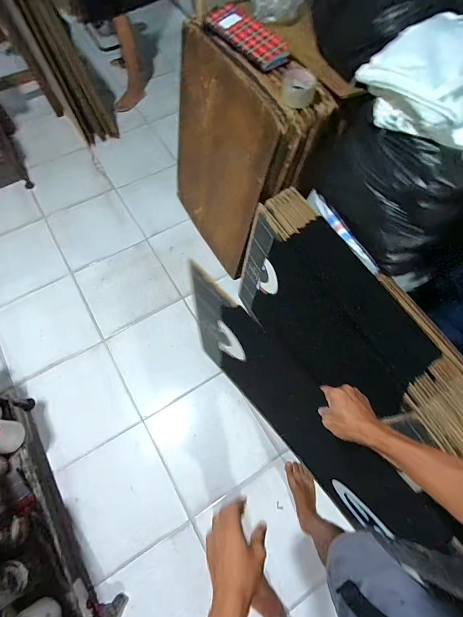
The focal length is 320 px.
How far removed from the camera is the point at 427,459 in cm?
41.3

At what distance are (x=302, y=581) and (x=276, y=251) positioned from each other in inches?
44.52

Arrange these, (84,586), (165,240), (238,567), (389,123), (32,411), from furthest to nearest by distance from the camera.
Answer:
(165,240), (32,411), (84,586), (389,123), (238,567)

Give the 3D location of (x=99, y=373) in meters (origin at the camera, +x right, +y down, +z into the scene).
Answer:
(-0.568, 0.278, 1.370)

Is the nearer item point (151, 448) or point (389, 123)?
point (389, 123)

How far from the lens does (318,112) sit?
0.945 meters

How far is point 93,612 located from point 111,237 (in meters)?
1.558

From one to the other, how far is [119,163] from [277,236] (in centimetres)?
147.6

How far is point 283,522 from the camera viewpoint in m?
1.183

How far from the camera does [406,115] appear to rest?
720 millimetres

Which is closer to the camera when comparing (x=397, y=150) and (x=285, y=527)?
(x=397, y=150)

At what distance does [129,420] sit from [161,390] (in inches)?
6.88

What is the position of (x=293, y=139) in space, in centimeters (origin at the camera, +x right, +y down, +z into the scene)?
(18.6, -50.7, 95.8)

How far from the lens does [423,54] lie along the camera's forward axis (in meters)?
0.704

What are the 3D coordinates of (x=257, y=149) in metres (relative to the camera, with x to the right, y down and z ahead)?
(0.083, -0.512, 1.027)

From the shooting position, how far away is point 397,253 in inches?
33.94

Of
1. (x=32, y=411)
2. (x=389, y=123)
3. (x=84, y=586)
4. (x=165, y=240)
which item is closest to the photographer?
(x=389, y=123)

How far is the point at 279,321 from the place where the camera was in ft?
3.876

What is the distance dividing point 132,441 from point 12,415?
441mm

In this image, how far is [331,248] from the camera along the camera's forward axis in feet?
3.111

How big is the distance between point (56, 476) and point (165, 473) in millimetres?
422

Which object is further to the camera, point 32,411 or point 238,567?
point 32,411

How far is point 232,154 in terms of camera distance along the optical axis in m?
1.152
